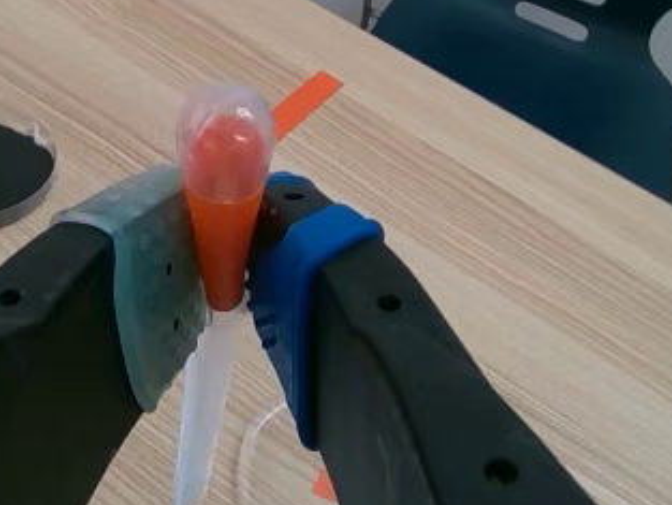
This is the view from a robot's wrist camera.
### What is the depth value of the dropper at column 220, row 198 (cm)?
about 9.9 cm

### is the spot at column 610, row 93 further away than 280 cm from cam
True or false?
false

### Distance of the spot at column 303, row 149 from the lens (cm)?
about 51.5 cm

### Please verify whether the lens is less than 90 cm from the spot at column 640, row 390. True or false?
true

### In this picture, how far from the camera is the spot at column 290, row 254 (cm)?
about 9.7 cm

